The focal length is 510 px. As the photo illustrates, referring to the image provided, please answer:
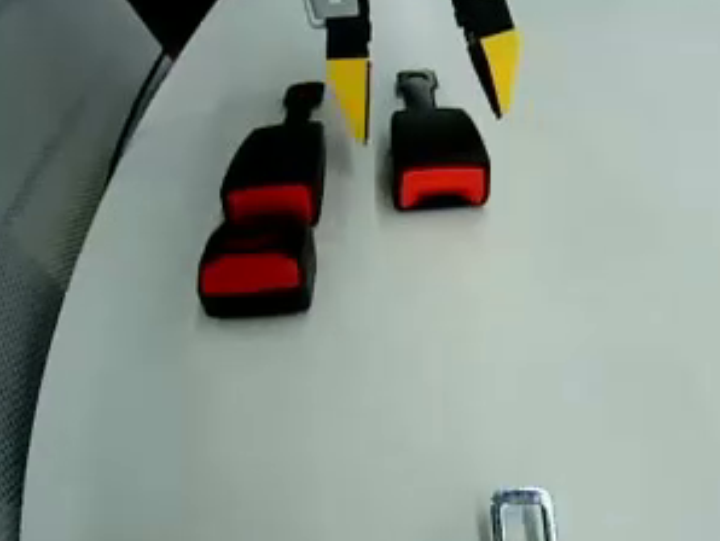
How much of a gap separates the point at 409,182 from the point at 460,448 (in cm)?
13.6

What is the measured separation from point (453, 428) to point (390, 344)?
0.048 metres

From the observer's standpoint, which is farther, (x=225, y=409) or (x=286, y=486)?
(x=225, y=409)

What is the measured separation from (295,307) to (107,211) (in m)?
0.175

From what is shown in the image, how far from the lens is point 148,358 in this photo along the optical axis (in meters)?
0.230

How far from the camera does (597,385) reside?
0.199m

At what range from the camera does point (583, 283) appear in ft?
0.779

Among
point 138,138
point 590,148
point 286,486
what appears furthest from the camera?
point 138,138

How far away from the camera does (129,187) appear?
0.327 meters

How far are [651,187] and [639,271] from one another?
84 mm

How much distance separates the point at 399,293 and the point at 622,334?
10.7 cm

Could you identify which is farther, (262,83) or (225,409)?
(262,83)

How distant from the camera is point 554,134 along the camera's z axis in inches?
13.02

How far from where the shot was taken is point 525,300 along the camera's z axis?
23.3 centimetres

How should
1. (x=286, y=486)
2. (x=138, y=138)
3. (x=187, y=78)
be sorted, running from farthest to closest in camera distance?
(x=187, y=78)
(x=138, y=138)
(x=286, y=486)

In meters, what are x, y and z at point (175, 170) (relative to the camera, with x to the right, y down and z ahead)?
(-0.128, -0.071, 0.332)

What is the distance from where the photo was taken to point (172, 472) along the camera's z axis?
19.0cm

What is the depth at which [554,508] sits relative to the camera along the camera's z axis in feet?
0.540

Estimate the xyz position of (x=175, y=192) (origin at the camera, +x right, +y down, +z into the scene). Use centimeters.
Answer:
(-12.0, -5.4, 31.5)

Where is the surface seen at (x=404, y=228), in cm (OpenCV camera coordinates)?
(2.3, -2.3, 27.2)

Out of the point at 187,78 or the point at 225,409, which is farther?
the point at 187,78

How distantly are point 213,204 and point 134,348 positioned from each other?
0.338ft

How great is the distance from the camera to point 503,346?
0.216 m
